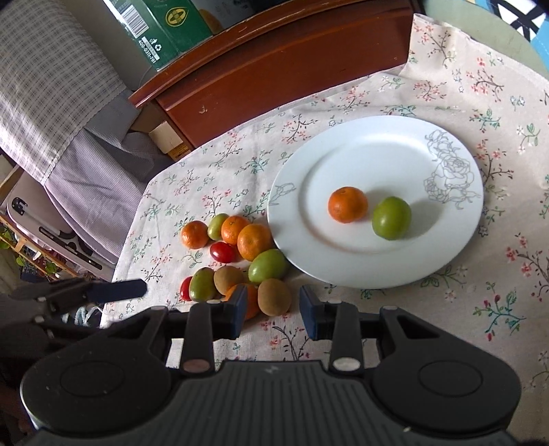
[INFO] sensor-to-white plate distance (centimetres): 15.0
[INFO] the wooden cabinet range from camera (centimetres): 31.8
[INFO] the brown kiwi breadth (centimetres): 2.6
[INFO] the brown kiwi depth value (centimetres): 18.4
